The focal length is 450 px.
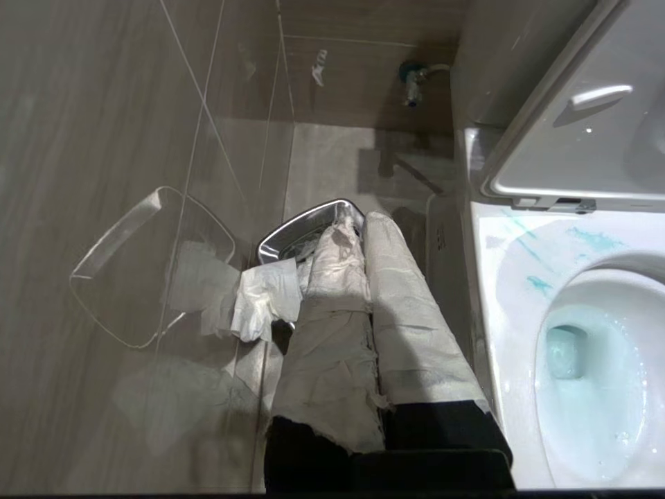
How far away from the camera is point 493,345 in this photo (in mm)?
501

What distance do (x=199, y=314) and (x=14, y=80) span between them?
0.31 metres

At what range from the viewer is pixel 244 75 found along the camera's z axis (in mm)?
540

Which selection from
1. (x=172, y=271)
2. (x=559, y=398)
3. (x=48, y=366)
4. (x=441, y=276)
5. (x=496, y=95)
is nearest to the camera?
(x=48, y=366)

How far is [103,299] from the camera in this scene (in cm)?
23.7

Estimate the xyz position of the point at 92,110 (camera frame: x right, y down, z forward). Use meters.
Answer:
(-0.115, -0.066, 0.211)

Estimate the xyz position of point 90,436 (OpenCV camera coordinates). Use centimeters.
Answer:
(-13.2, 10.2, 23.6)

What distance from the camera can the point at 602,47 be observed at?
340 mm

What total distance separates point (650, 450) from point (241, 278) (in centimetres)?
58.8

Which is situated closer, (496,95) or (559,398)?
(496,95)

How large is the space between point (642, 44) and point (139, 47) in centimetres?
34.7

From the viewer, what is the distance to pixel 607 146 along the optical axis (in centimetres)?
43.5

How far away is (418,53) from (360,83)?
13.4 cm

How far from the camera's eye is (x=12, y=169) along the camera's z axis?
0.16m

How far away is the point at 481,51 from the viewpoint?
20.86 inches

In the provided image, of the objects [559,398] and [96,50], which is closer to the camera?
[96,50]

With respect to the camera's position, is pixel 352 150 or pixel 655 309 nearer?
pixel 655 309

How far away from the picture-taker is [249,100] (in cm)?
58.0

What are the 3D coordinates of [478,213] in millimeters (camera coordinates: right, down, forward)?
(172, -43, 543)

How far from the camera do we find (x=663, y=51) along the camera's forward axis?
1.112 ft

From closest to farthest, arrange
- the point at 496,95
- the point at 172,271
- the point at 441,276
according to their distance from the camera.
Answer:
the point at 172,271 → the point at 496,95 → the point at 441,276

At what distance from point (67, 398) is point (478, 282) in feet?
1.42

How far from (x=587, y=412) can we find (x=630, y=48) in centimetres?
51.0
